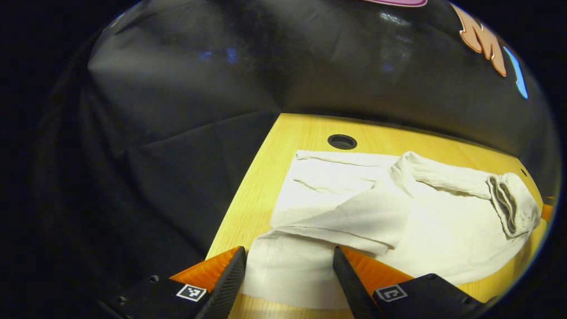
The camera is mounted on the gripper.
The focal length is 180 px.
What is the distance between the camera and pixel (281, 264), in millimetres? about 121 millimetres
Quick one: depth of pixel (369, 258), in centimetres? about 9.9 centimetres
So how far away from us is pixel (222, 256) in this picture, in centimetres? about 10.7 centimetres
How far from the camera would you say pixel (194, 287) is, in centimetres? about 5.9 centimetres
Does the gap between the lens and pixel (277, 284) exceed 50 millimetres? yes
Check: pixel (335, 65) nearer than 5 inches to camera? no
